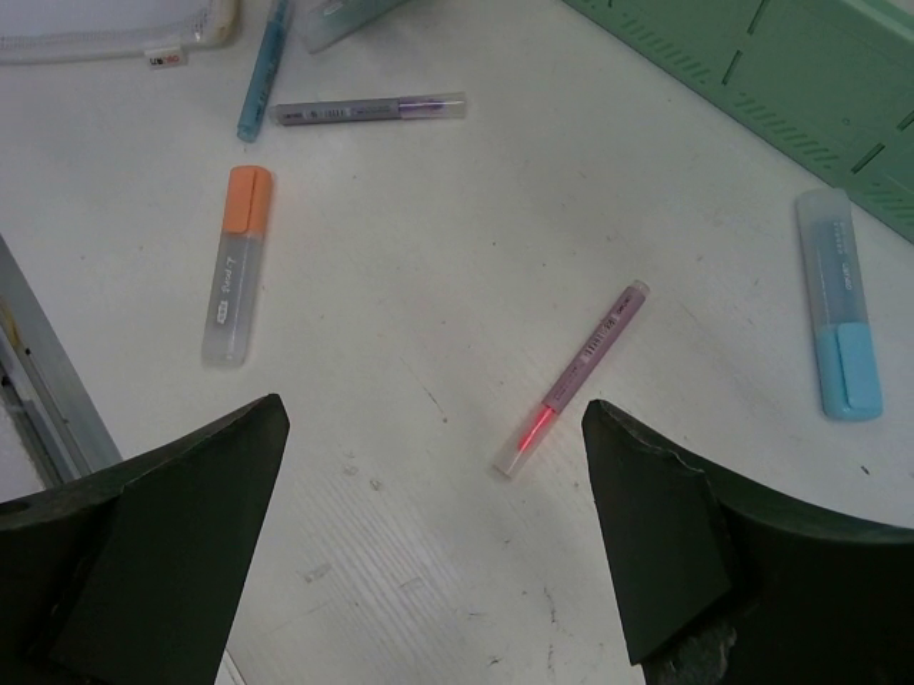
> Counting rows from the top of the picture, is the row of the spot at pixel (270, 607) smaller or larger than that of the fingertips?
larger
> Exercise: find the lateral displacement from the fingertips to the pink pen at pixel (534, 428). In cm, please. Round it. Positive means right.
4
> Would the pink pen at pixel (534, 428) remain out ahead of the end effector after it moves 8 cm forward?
no
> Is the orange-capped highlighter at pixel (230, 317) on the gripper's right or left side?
left
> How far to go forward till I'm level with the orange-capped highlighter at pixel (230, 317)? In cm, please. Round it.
12
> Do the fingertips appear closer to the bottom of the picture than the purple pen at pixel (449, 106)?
yes
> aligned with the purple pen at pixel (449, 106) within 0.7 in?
no
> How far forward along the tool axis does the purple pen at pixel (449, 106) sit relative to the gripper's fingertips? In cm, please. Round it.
24
